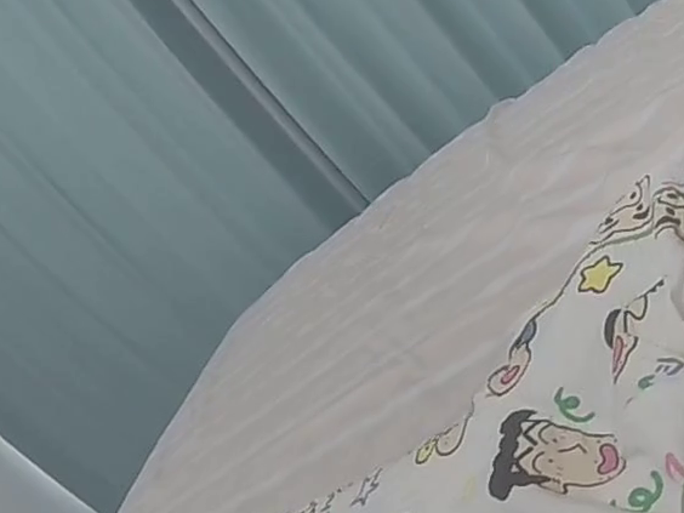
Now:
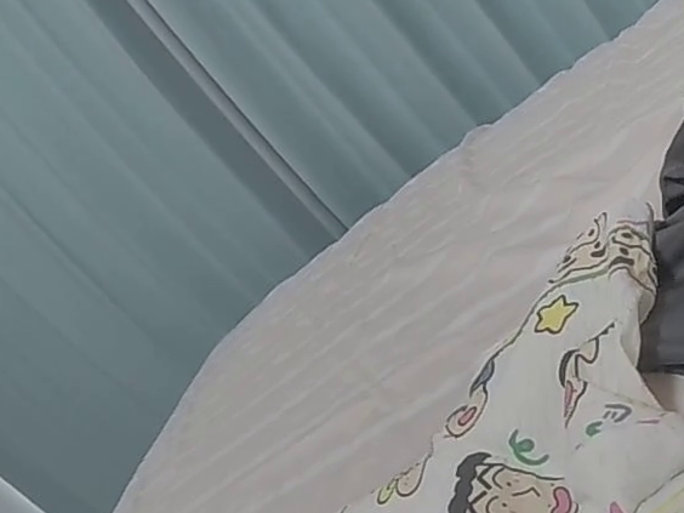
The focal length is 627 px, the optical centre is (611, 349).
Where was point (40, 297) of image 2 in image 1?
[61, 272]
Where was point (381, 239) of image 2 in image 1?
[406, 211]
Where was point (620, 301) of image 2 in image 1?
[668, 259]
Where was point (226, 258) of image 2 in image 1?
[247, 233]
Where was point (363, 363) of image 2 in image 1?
[393, 330]
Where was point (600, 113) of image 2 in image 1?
[631, 85]
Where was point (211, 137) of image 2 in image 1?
[233, 112]
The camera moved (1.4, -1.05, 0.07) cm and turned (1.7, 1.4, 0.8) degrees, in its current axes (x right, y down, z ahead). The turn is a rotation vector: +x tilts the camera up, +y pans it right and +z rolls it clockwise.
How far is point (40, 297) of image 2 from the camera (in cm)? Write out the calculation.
In image 1: (61, 272)
Lens distortion: too large to triangulate
Estimated depth ≈ 138.6 cm
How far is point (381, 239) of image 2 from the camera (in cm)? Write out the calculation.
In image 1: (406, 211)
Lens distortion: too large to triangulate
Estimated depth ≈ 89.9 cm
